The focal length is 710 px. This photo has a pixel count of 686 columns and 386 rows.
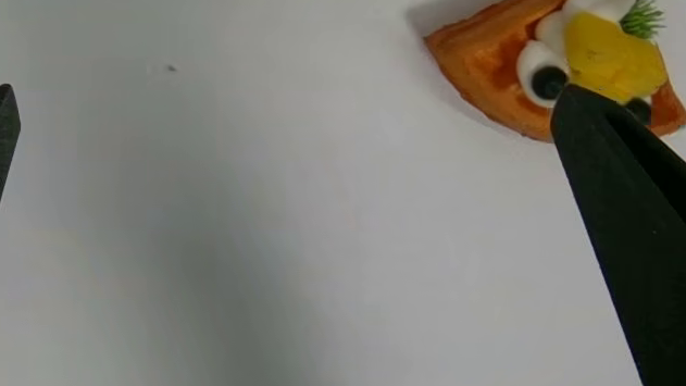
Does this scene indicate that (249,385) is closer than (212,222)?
No

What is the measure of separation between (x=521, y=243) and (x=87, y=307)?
20.4cm

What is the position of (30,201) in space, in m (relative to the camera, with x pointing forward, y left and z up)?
(0.296, 0.138, -0.005)

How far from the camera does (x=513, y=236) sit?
350 mm

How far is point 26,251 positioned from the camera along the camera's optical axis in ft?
0.99

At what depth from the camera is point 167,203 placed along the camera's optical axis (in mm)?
309

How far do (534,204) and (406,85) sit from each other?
85 millimetres

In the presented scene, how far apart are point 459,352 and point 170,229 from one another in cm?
15.2

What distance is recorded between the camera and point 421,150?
1.082 ft

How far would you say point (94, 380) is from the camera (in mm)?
322

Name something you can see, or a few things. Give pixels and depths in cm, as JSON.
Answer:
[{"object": "waffle", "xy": [543, 46], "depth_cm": 28.4}]

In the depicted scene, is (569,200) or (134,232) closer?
(134,232)

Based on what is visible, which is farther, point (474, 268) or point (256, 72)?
point (474, 268)

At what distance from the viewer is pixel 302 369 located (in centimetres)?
34.3

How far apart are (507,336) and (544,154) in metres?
0.09

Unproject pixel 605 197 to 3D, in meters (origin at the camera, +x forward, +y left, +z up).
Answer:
(0.108, -0.036, 0.000)

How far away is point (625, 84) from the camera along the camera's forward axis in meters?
0.28

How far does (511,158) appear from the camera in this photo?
0.34 m
